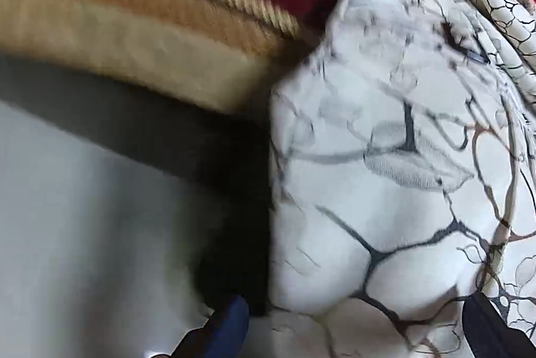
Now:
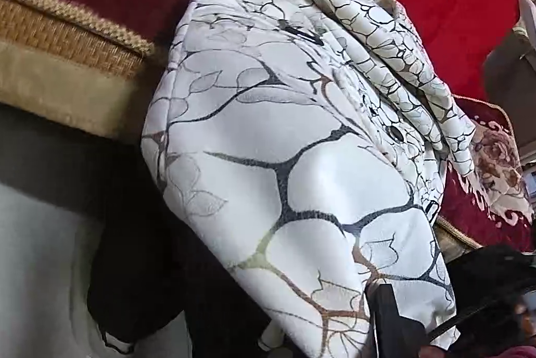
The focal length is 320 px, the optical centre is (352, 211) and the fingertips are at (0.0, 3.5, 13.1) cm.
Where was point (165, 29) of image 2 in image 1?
[316, 12]
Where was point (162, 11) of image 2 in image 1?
out of view
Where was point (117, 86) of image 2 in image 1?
[257, 66]
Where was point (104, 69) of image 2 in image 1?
[243, 48]
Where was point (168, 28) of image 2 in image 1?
[319, 11]
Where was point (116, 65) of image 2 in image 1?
[260, 45]
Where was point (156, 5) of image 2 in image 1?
out of view
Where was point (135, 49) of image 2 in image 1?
[284, 30]
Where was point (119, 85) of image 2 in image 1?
[259, 65]
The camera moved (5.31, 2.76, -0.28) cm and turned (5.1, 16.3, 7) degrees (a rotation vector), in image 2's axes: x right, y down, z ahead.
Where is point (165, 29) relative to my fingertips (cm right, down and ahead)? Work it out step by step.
Same point in image 1: (316, 12)
Lens distortion: too large to triangulate
Estimated depth ≈ 18.4 cm
Right of the camera ≈ -14.3 cm
Down from the camera ≈ -13.9 cm
From the fingertips = (right, down, depth) − fingertips = (-14.3, -13.9, 18.4) − (0.0, 3.5, 13.1) = (-14.3, -17.4, 5.3) cm
Would the fingertips close on that exact spot? no
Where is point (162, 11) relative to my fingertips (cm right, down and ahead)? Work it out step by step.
Same point in image 1: out of view, so can't triangulate
Estimated depth ≈ 17.9 cm
Right of the camera ≈ -14.8 cm
Down from the camera ≈ -15.5 cm
From the fingertips = (right, down, depth) − fingertips = (-14.8, -15.5, 17.9) − (0.0, 3.5, 13.1) = (-14.8, -19.0, 4.8) cm
Would the fingertips close on that exact spot? no
